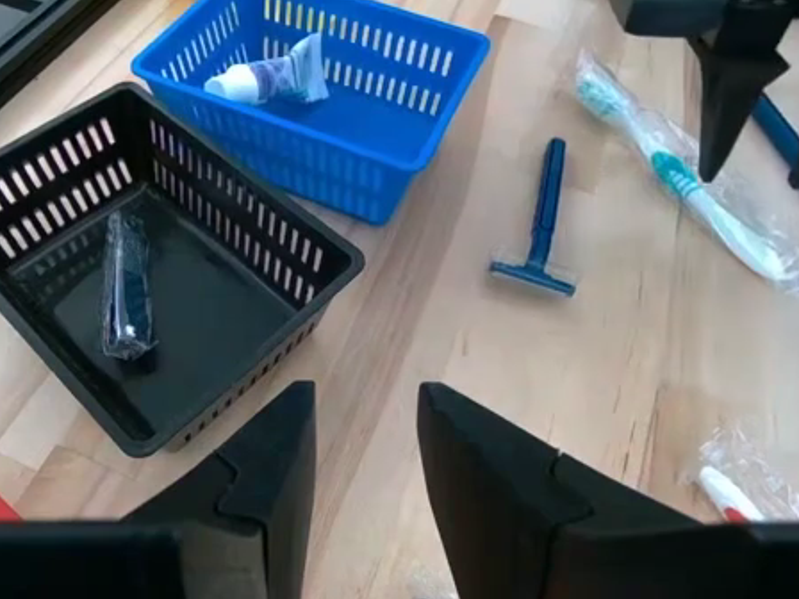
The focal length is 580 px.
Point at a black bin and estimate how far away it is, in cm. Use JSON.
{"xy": [250, 262], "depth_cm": 28.3}
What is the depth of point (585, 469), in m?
0.069
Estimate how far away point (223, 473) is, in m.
0.070
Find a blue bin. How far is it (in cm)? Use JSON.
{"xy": [341, 148], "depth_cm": 25.8}
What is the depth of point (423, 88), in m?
0.338
